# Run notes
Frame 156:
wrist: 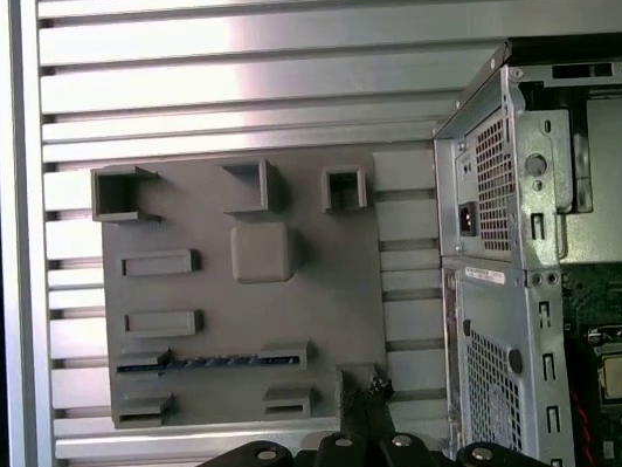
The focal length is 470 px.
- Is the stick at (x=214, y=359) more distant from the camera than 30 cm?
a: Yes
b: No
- a
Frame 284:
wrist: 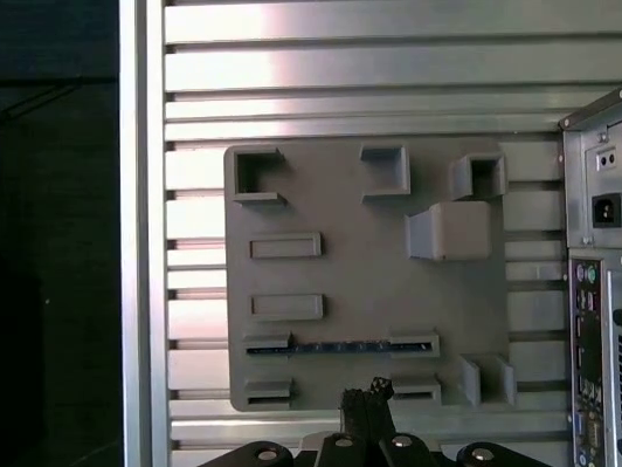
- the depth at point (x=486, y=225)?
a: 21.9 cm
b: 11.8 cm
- a
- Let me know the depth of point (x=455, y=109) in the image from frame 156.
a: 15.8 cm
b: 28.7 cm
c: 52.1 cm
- b
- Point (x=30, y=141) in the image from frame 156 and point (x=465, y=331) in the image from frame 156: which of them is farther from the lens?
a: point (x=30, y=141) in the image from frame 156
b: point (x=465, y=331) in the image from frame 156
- a
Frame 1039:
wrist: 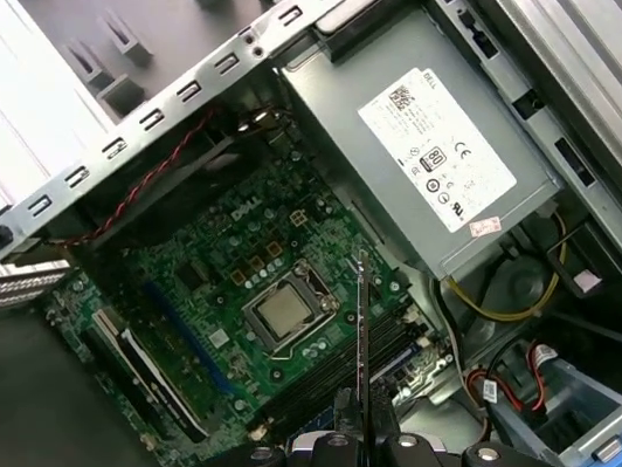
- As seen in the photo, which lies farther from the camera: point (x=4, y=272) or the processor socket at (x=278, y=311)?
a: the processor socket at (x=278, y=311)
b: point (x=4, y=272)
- a
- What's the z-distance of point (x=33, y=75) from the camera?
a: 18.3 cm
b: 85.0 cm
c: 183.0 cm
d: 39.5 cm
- d
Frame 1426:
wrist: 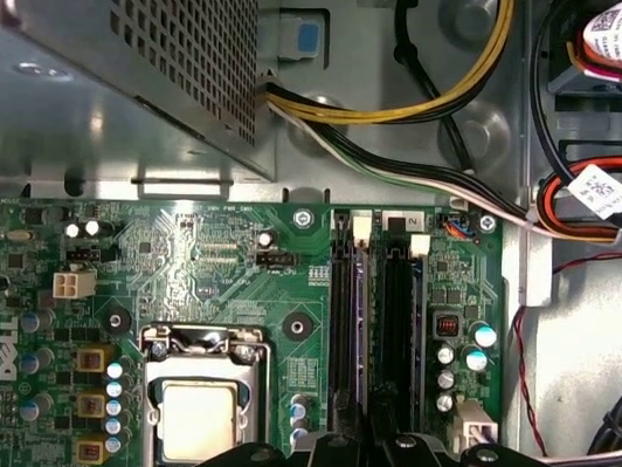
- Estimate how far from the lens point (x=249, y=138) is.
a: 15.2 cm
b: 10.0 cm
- a
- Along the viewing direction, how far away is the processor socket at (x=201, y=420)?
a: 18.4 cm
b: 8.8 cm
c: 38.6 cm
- a
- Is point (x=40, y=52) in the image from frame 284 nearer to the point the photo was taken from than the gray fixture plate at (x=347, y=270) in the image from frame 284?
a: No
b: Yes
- a
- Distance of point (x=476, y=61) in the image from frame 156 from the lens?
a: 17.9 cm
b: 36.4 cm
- b
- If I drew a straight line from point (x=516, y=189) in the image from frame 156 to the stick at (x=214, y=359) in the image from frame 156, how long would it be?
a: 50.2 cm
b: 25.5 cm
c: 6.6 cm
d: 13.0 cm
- b
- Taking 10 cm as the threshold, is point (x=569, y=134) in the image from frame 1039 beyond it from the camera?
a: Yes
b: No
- a
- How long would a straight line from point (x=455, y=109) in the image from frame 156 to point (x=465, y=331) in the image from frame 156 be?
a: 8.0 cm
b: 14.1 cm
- b
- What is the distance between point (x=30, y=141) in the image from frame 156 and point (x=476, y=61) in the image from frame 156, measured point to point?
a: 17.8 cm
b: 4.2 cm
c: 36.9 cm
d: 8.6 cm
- c
